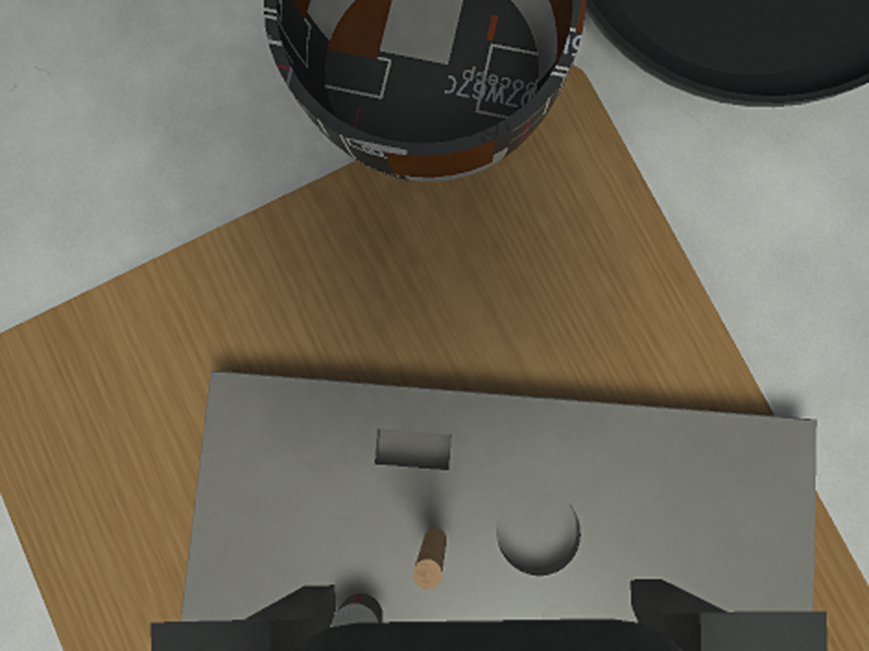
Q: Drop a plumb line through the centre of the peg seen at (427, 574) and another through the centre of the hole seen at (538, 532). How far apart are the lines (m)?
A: 0.034 metres
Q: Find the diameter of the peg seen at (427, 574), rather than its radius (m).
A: 0.008 metres
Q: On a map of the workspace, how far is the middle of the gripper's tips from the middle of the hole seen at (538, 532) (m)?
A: 0.021 metres
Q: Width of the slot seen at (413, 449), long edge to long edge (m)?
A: 0.012 metres
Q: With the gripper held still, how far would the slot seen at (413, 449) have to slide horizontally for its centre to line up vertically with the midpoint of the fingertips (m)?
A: 0.033 metres
